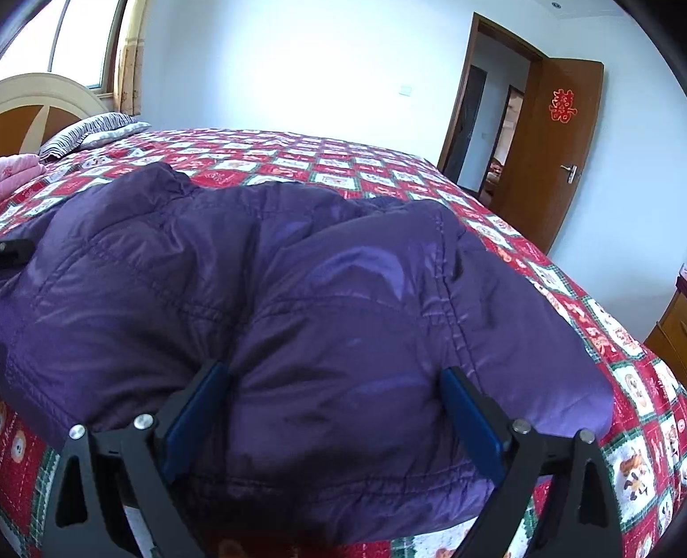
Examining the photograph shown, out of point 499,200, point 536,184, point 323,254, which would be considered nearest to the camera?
point 323,254

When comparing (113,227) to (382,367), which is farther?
(113,227)

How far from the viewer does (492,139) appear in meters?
3.107

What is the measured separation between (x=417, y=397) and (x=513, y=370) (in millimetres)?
62

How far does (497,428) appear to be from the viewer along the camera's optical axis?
2.54 inches

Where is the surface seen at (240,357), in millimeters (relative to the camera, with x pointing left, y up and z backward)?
(45, -34, -108)

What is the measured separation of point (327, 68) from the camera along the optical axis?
1593mm

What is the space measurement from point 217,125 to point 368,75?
48.59 inches

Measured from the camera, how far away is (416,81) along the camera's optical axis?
1666mm

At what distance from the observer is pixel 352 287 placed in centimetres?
13.2

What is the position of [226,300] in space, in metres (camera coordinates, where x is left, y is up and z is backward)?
(0.058, -0.010, -0.125)

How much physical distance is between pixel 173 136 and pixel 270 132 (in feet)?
1.458

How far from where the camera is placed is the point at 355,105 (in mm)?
1787

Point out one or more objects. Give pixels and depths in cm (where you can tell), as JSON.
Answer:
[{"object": "pink folded quilt", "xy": [9, 181]}, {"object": "headboard", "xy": [33, 110]}, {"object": "striped pillow", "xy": [87, 128]}, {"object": "bulky purple padded coat", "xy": [295, 301], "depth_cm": 12.4}, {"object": "red patchwork bedspread", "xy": [295, 154]}]

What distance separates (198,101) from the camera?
1.591 m

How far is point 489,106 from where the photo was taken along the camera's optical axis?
2819 mm

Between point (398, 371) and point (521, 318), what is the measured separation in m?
0.097
